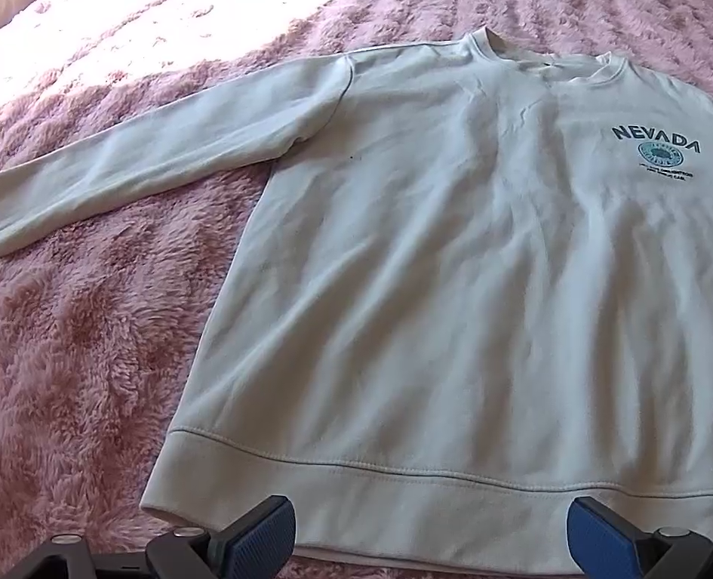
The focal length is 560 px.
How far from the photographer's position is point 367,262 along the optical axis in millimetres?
363

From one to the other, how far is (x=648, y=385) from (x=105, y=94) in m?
0.645

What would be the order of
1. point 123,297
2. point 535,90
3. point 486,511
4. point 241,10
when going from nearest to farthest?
point 486,511 → point 123,297 → point 535,90 → point 241,10

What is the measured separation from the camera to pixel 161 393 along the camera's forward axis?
0.333 meters

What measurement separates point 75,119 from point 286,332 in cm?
44.8

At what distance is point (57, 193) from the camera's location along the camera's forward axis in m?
0.486

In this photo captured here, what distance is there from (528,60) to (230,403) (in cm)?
54.9

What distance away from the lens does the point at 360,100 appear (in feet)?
1.725

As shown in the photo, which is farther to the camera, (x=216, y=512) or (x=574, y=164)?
(x=574, y=164)

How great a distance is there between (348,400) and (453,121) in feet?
1.026

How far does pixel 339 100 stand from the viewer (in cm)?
52.1

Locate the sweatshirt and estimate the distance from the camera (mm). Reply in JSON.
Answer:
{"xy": [502, 289], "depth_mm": 339}

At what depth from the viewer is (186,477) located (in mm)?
260

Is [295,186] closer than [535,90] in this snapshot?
Yes

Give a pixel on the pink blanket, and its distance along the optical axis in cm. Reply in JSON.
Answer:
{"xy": [48, 350], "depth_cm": 35.6}

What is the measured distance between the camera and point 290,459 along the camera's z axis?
0.896 ft

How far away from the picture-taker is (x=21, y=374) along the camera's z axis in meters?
0.343

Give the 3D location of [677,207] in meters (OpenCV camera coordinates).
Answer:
(0.256, -0.075, 0.404)

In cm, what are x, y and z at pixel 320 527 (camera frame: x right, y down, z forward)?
(-1.9, 11.0, 24.9)
